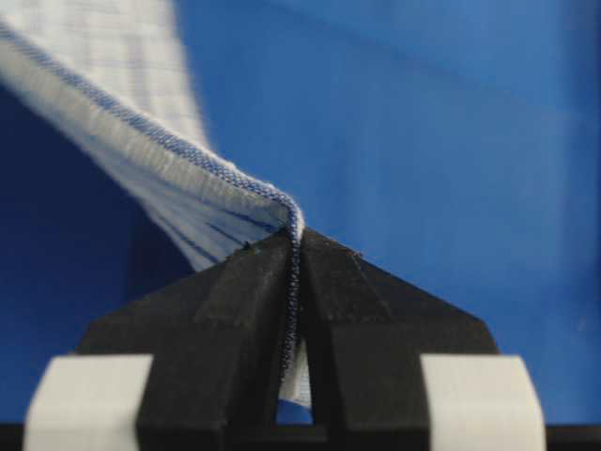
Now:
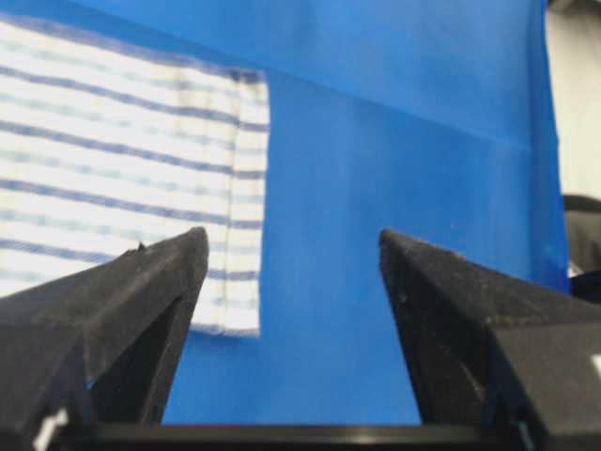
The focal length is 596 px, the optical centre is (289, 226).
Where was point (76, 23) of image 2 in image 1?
out of view
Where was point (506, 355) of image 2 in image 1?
on the gripper
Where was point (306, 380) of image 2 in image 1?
hidden
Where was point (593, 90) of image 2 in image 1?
out of view
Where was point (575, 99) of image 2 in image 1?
out of view
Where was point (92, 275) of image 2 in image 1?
on the gripper
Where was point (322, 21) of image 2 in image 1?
out of view
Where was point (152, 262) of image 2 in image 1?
on the gripper
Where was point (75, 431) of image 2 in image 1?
on the gripper
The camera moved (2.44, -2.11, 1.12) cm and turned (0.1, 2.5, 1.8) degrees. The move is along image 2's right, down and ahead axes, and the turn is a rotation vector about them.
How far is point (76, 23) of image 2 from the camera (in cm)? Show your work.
In image 1: out of view, so can't triangulate
Depth ≈ 29.6 cm
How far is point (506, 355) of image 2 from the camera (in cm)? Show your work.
In image 1: it moves with the camera, so can't triangulate
Depth ≈ 8.7 cm
